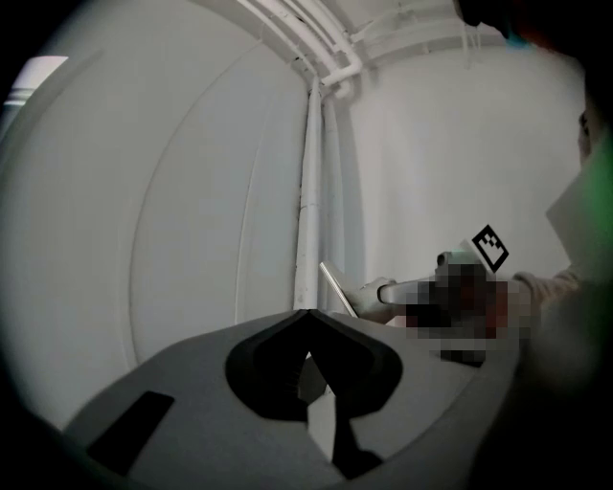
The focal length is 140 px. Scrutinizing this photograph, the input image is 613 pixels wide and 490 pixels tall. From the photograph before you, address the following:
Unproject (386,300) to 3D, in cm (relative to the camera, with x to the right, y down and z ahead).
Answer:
(10.5, 7.8, 17.1)

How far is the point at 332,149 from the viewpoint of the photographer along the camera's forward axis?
84.7cm

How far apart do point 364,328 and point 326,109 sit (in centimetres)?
150.1

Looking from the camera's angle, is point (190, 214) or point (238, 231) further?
point (238, 231)

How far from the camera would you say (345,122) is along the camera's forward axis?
113.3 cm

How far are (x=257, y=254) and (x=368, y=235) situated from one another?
71.3cm

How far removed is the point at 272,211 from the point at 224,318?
378mm

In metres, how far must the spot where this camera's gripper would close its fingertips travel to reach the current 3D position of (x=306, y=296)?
0.408

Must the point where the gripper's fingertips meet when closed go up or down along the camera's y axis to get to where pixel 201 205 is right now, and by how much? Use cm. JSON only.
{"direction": "up", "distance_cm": 15.3}

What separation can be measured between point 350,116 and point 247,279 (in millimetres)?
1635

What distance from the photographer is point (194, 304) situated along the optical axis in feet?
0.953

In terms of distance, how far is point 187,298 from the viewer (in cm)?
27.9

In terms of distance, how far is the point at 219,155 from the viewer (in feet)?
1.184

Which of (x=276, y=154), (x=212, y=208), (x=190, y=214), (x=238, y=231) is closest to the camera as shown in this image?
(x=190, y=214)

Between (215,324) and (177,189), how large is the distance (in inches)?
14.38

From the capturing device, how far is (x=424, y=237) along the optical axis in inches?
27.17

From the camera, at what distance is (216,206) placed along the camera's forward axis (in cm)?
35.9

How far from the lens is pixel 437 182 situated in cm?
67.0

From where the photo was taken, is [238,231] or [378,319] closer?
[378,319]

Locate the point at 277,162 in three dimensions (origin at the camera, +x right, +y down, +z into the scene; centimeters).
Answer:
(-12.3, -33.2, 54.2)

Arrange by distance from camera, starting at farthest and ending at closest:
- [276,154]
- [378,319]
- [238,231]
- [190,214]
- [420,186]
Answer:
[420,186], [276,154], [238,231], [190,214], [378,319]

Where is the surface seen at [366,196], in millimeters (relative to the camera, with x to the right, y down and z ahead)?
(407, -320, 932)

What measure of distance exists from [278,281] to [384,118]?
1469 mm

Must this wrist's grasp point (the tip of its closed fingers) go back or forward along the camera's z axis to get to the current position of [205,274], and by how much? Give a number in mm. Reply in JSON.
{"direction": "forward", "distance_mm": 213}

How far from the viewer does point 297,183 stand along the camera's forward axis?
0.631 m

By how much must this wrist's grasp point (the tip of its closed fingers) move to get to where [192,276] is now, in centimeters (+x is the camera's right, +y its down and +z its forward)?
(-29.2, 2.9, 18.6)

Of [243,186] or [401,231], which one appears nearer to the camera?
[243,186]
